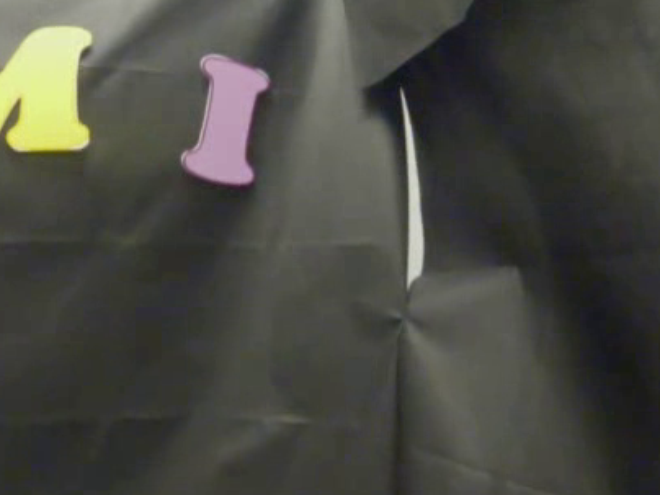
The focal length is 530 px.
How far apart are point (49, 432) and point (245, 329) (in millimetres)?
464

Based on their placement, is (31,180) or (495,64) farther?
(31,180)

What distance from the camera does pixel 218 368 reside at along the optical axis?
1004 mm

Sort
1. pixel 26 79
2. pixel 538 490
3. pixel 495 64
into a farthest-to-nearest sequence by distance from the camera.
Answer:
pixel 26 79 > pixel 495 64 > pixel 538 490

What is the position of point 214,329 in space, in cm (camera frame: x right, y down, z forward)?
(-22.5, 18.4, 100.8)

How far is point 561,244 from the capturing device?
68.3 cm

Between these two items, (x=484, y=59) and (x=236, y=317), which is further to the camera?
(x=236, y=317)

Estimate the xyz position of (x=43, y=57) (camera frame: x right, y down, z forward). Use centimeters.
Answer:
(-53.4, -47.3, 89.8)

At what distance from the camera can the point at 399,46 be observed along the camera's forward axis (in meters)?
0.922

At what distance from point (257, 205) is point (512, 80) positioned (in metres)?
0.582

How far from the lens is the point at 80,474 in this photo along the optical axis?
0.878 meters

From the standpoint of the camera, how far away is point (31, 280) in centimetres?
87.1

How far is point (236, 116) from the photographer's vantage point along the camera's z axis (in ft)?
3.385

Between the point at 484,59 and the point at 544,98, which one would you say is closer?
the point at 544,98

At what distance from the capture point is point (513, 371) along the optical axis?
754 mm

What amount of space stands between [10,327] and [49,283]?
12.6 centimetres

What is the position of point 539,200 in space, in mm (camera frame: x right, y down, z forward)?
(311, -87, 718)

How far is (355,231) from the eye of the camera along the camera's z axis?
1032mm

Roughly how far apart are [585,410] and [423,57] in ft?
2.403

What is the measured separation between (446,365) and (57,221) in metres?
0.776

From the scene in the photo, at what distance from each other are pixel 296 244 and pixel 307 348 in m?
0.238

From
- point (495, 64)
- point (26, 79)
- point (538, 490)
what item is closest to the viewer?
point (538, 490)

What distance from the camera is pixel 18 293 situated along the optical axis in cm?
85.8
